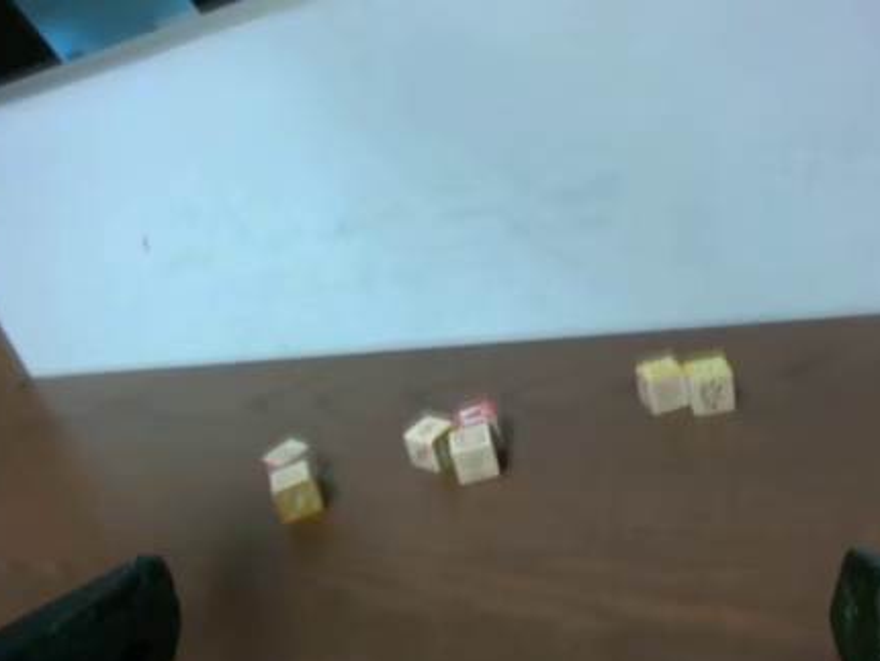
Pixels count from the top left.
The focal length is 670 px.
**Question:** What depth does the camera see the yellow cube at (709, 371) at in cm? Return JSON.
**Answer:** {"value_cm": 48.7}

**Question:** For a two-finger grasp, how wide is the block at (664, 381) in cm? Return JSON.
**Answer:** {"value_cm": 3.6}

